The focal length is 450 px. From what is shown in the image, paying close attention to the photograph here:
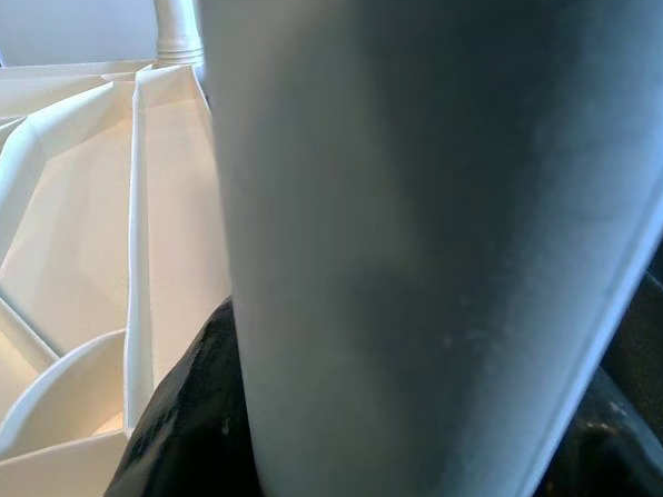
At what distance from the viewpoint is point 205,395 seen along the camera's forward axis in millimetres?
60

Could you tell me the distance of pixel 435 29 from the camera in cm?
4.7

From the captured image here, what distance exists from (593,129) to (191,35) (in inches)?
17.14

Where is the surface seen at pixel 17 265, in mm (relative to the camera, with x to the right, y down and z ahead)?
(-129, 7, 183)

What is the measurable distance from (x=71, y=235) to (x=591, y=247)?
0.216 m

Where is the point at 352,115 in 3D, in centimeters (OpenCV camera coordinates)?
(0.2, -1.6, 5.2)

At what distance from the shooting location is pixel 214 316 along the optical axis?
0.081 metres

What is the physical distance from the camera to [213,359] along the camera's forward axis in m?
0.064

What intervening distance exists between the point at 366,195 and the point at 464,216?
0.038 ft

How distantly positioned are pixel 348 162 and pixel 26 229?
0.693 ft

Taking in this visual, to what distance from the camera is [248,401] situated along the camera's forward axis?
6.1cm

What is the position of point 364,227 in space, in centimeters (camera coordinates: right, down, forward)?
(0.4, -0.3, 5.4)

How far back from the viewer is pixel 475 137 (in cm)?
4.8

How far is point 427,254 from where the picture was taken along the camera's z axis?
0.173 feet

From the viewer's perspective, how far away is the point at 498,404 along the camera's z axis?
5.8cm

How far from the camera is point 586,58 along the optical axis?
4.6 cm
